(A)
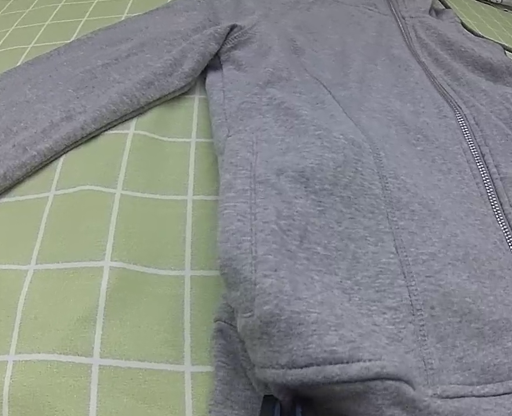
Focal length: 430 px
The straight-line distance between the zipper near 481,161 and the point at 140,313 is 24.0 cm.
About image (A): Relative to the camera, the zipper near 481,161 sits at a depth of 27.3 cm.
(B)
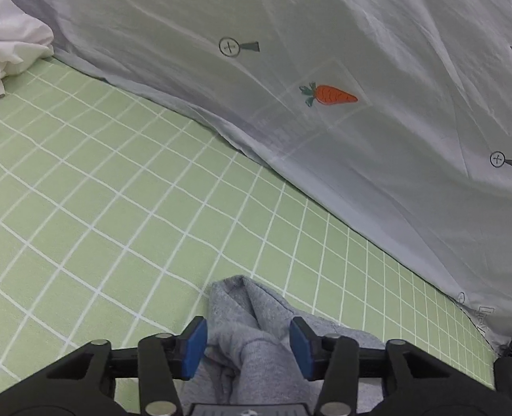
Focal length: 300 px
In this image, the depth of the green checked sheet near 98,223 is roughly 23.7 cm.
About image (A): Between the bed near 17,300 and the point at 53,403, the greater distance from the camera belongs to the bed near 17,300.
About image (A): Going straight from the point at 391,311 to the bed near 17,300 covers 16.5 cm.
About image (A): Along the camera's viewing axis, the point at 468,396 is 15.5 cm out.
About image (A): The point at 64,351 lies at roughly 15.9 cm from the camera.
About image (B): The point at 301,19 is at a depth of 29.2 cm.
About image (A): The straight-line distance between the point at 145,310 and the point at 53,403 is 5.6 cm.
